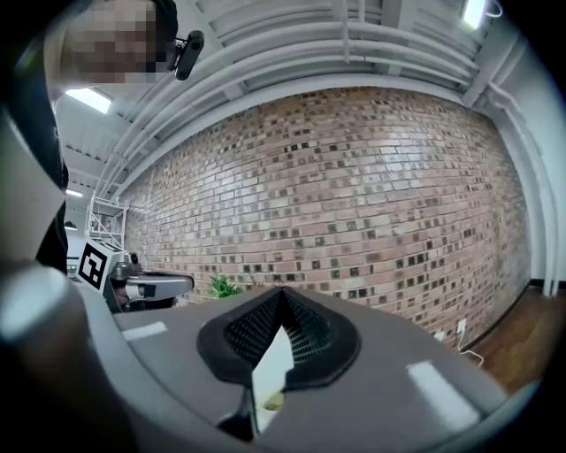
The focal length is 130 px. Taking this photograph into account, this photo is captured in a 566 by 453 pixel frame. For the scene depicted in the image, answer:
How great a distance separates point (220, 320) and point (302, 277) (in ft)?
2.241

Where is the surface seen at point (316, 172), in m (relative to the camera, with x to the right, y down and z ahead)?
(0.187, -0.292, 0.730)

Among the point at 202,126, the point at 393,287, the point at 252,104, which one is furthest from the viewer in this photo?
the point at 202,126

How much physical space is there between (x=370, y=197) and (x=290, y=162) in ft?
1.674

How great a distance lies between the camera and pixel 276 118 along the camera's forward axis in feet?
2.818

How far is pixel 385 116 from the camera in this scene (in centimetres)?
65.6

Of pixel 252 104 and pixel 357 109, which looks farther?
pixel 252 104

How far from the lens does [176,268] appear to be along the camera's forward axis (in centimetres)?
91.3

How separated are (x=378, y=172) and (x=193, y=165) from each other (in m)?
1.425

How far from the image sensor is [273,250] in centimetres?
73.4

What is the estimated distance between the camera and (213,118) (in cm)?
105.0

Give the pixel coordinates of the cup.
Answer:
(271, 403)

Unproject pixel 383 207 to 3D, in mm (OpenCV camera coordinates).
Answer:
(532, -86, 614)

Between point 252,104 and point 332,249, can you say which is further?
point 252,104

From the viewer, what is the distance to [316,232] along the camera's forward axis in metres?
0.689

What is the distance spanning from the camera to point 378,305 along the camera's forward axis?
1.806 feet

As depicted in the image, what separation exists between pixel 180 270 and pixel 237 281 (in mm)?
570

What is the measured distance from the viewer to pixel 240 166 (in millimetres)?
866
